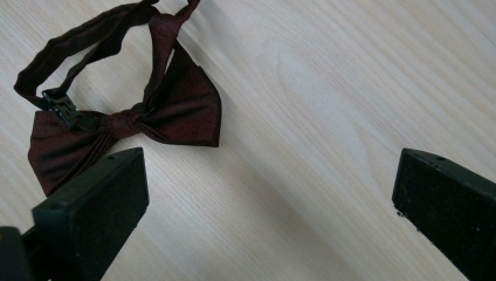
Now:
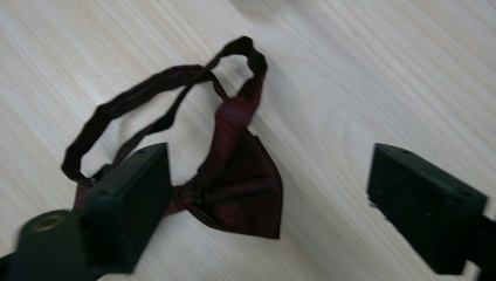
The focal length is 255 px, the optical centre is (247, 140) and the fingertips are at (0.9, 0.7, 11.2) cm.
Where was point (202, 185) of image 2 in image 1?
[147, 100]
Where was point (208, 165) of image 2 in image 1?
[151, 81]
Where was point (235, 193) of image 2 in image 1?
[178, 110]
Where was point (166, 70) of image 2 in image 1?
[114, 9]
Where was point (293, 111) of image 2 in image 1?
[232, 45]
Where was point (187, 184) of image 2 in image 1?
[137, 107]
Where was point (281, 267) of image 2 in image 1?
[227, 183]
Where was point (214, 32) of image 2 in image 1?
out of view
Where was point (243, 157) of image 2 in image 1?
[185, 80]
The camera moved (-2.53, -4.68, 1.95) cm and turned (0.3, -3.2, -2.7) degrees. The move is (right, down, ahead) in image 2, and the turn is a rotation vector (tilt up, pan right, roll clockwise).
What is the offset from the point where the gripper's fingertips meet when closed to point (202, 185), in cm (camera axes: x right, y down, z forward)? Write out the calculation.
Same point in image 1: (147, 100)
Lens distortion: small
Corrected for the turn = (147, 100) rotated by (-0.3, 3.2, 2.7) degrees = (165, 98)
Shift in y = 98 − 185 = -87 px
Pixels from centre = 98 − 140 = -42 px
Depth = (focal length × move down − pixels from centre × move ahead) ÷ shift = (255 × (-4.68) − (-42) × 1.95) ÷ (-87) = (-1193.4 − (-81.9)) ÷ (-87) = -1111.5 ÷ (-87) = 12.8 cm
Right of the camera = (x − centre x) × depth ÷ focal length = (202 − 247) × 12.8 ÷ 255 = -2.3 cm
Down from the camera = (y − centre y) × depth ÷ focal length = (185 − 140) × 12.8 ÷ 255 = 2.3 cm
From the fingertips = (right, down, depth) − fingertips = (-2.3, 2.3, 12.8) − (0.9, 0.7, 11.2) = (-3.2, 1.6, 1.6) cm
Is that point where the fingertips would close? no
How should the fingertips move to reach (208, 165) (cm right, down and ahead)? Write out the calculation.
Same point in image 1: (151, 81)
Lens distortion: small
Corrected for the turn = (151, 81) rotated by (-0.3, 3.2, 2.7) degrees = (170, 79)
Shift in y = 79 − 165 = -86 px
Pixels from centre = 79 − 140 = -61 px
Depth = (focal length × move down − pixels from centre × move ahead) ÷ shift = (255 × (-4.68) − (-61) × 1.95) ÷ (-86) = (-1193.4 − (-118.95)) ÷ (-86) = -1074.45 ÷ (-86) = 12.5 cm
Right of the camera = (x − centre x) × depth ÷ focal length = (208 − 247) × 12.5 ÷ 255 = -1.9 cm
Down from the camera = (y − centre y) × depth ÷ focal length = (165 − 140) × 12.5 ÷ 255 = 1.2 cm
From the fingertips = (right, down, depth) − fingertips = (-1.9, 1.2, 12.5) − (0.9, 0.7, 11.2) = (-2.8, 0.5, 1.3) cm
Is that point where the fingertips would close? maybe
